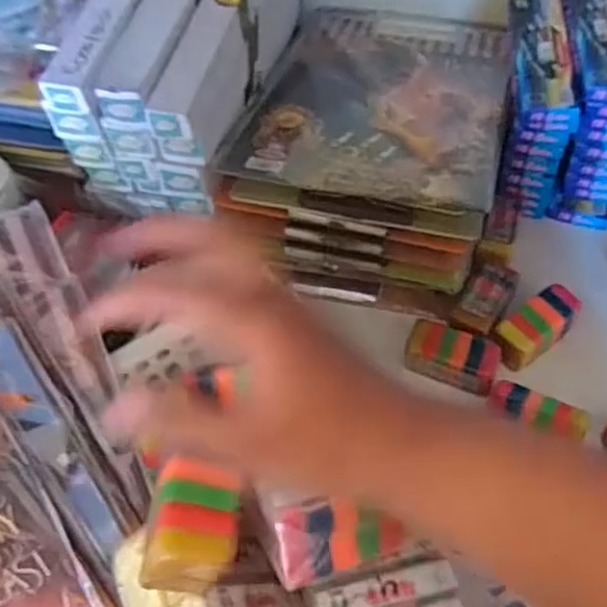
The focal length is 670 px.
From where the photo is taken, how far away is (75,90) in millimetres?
548

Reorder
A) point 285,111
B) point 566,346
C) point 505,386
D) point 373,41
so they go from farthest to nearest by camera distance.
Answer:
point 373,41, point 285,111, point 566,346, point 505,386

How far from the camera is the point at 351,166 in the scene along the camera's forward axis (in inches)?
23.52

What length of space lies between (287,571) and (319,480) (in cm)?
8.0

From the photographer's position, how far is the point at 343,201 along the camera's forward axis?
0.590 meters

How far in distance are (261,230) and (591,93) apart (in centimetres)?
32.6

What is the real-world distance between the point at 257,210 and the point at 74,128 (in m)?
0.164

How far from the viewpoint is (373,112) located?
662 millimetres

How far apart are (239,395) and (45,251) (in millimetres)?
220

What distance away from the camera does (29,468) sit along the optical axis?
36.0 cm

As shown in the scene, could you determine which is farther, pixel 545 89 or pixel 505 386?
pixel 545 89

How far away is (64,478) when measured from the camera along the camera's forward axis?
0.370m

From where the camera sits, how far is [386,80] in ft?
2.364

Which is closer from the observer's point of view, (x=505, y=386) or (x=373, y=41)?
(x=505, y=386)

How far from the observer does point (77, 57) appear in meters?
0.567

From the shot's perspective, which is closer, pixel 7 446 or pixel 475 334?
pixel 7 446

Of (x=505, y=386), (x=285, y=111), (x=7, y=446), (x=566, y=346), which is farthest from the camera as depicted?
(x=285, y=111)

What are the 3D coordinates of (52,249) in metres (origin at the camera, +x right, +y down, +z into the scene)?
(-0.151, -0.032, 0.424)

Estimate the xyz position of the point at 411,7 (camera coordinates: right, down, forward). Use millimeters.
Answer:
(133, -359, 830)

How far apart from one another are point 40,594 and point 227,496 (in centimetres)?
11.6

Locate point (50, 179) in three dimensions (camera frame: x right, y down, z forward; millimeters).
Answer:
(-235, -115, 661)

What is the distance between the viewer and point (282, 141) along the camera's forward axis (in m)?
0.633

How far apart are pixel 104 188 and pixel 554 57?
445mm
